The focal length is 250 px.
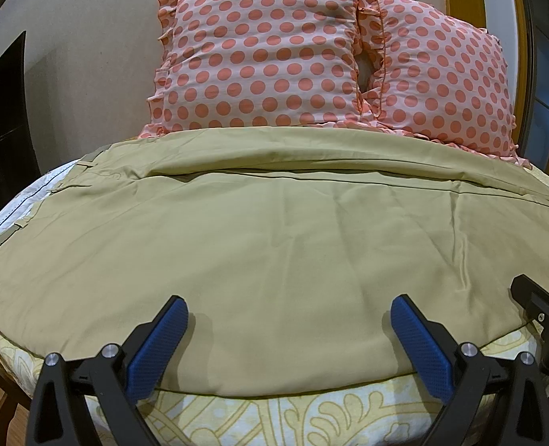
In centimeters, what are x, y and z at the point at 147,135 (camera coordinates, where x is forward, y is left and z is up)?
(48.4, 29.5, 20.1)

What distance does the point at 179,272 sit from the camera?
132 mm

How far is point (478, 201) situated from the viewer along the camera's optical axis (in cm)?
19.1

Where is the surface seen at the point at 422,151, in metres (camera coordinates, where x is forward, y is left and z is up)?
(0.274, -0.196, 0.099)

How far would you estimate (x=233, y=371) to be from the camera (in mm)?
87

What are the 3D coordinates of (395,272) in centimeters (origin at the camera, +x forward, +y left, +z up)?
(12.2, -6.7, -2.7)

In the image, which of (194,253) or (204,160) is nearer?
(194,253)

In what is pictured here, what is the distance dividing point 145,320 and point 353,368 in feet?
0.33

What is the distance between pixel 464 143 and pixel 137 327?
0.59m

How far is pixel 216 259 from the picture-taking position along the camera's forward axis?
142 mm

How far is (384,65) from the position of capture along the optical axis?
41.8cm

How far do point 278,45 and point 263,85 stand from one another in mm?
93

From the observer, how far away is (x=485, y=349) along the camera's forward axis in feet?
0.24

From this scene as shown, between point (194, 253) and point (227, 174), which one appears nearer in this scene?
point (194, 253)

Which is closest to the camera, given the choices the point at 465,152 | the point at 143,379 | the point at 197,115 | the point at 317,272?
the point at 143,379

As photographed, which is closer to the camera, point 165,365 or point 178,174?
point 165,365

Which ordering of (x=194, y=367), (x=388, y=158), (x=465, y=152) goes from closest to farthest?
(x=194, y=367) → (x=388, y=158) → (x=465, y=152)

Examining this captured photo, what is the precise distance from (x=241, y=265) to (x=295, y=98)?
37.1 cm

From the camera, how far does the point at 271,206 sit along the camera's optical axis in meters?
0.19

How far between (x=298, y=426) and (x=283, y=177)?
0.20m

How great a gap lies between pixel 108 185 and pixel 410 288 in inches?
11.94

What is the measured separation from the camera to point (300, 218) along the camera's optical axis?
170 millimetres

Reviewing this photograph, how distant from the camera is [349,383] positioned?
3.19 inches
